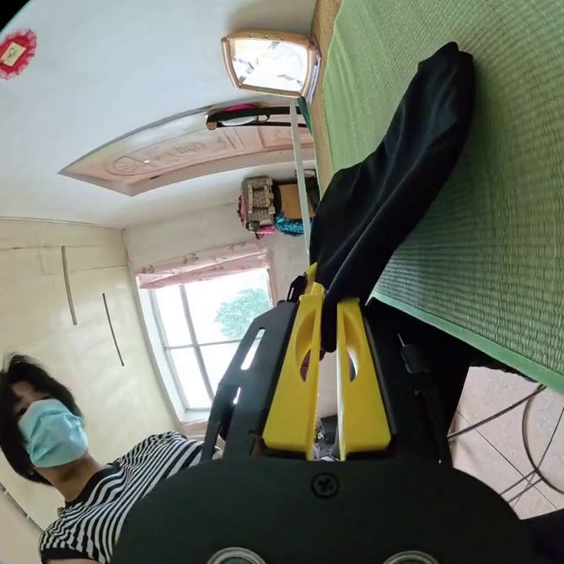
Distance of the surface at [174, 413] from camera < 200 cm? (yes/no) no
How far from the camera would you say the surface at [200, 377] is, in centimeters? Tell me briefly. Relative to the camera, the surface at [200, 377] sits at a depth of 381.9 cm.
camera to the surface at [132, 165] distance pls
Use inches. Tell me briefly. The distance between the lens and the surface at [132, 165] is 67.5 in.
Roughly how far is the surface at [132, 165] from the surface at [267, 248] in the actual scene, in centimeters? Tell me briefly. Taking depth into account, the surface at [132, 165] and the surface at [267, 248] are 199.5 cm apart.
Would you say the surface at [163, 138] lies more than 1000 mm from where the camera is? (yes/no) yes
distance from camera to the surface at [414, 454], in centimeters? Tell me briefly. From the viewpoint of this photo, the surface at [414, 454] is 4.6 cm away.
